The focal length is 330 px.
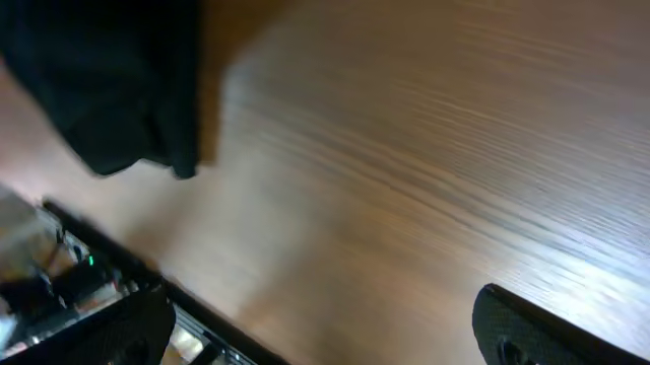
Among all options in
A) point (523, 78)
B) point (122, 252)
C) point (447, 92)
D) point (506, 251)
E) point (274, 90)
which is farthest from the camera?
point (122, 252)

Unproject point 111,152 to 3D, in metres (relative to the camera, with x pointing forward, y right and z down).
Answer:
(0.261, -0.168, -0.023)

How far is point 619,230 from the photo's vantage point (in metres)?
0.16

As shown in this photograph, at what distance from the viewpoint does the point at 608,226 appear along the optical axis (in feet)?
0.54

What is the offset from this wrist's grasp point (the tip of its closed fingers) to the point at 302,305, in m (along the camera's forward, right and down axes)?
(0.247, -0.020, 0.095)

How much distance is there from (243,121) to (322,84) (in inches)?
3.18

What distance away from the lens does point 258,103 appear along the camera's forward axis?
0.794ft

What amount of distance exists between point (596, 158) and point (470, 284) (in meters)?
0.11

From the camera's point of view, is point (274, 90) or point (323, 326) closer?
point (274, 90)

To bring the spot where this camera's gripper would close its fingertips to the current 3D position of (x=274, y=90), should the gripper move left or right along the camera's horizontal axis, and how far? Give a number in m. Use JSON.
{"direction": "left", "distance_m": 0.033}

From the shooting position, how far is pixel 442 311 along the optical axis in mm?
248

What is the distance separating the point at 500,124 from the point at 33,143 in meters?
0.65

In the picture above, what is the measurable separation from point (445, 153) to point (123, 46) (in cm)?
21.0

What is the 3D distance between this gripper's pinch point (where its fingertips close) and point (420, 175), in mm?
130

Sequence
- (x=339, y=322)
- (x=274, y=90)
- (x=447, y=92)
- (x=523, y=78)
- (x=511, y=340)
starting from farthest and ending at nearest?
(x=339, y=322)
(x=274, y=90)
(x=447, y=92)
(x=523, y=78)
(x=511, y=340)

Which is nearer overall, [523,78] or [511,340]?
[511,340]

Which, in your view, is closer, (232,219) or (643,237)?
(643,237)

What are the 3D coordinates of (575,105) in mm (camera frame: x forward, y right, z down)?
(148, 115, -34)

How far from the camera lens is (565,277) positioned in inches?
7.40

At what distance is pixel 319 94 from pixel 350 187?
0.07m

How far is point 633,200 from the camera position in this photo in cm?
15.4

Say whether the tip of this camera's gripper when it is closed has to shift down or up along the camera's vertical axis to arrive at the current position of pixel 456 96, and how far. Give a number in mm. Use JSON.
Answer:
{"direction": "up", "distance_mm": 79}

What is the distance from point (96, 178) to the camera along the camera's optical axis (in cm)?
45.4

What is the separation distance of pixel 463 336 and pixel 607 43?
209 millimetres

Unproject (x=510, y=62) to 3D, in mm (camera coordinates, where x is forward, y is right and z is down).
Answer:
(153, 88, -56)

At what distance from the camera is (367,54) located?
185 mm

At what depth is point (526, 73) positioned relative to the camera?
15.2 centimetres
